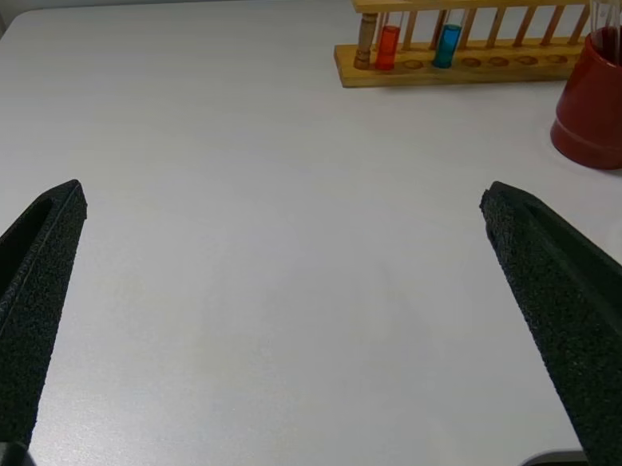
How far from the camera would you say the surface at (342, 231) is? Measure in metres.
~0.389 metres
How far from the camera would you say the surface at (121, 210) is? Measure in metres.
~0.389 metres
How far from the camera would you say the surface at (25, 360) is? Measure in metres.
~0.085 metres
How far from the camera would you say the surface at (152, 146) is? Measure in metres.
~0.443 metres
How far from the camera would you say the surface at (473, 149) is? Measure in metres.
~0.461 metres
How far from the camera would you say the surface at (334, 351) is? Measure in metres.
~0.323 metres
